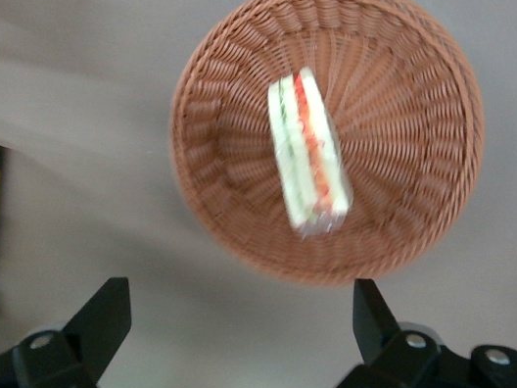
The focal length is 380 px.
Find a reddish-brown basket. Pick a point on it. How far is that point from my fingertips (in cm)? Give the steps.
Where the fingertips would meet: at (244, 283), depth ≈ 16.3 cm
Reddish-brown basket: at (398, 83), depth ≈ 37.5 cm
Forward = object depth - fingertip depth = 37.5 - 16.3 = 21.2 cm
Right of the fingertips ≈ 13.6 cm
Down from the fingertips ≈ -13.0 cm
Total distance = √(forward² + right² + down²) = √(21.2² + 13.6² + (-13.0)²) = 28.3 cm
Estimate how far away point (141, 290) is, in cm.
48.4
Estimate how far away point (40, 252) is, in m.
0.486
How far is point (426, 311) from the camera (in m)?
0.450
